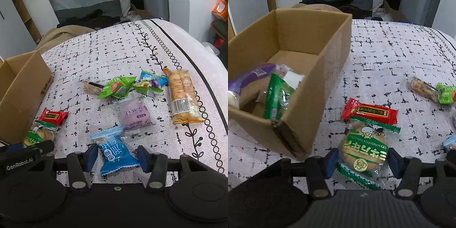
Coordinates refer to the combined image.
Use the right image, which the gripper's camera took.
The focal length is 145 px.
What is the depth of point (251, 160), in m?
0.139
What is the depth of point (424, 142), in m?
0.174
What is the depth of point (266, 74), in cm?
16.1
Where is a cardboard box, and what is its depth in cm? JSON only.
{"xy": [333, 44], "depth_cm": 13.9}
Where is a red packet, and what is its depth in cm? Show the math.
Position in the image: (370, 111)
Edges: (344, 108), (397, 113)
Apparent span = sqrt((397 - 344)^2 + (113 - 108)^2) = 53 px
Physical span ≈ 7.0 cm
Distance from the camera = focal length * physical span / apparent span = 145 * 7.0 / 53 = 19.2 cm
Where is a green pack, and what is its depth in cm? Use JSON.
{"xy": [277, 97], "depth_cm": 11.7}
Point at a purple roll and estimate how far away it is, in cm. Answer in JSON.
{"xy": [242, 82], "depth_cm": 12.1}
